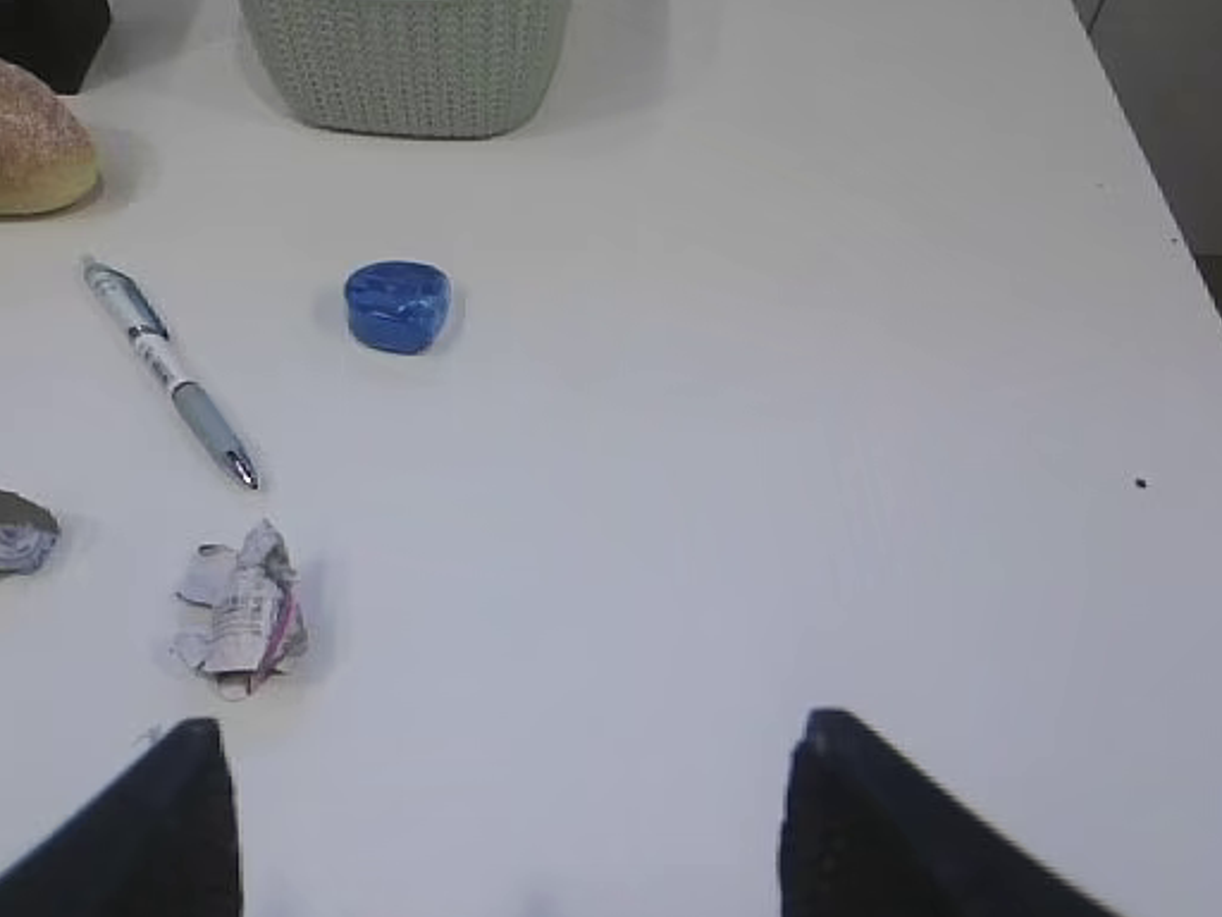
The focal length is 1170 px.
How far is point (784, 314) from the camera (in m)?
0.479
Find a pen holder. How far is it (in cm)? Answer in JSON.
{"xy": [41, 22], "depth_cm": 54.6}
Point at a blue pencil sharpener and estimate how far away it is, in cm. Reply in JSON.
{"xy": [397, 297], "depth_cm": 46.4}
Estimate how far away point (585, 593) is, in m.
0.395
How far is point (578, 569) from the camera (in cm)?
40.0
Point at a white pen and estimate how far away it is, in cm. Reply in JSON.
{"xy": [110, 285], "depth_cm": 47.5}
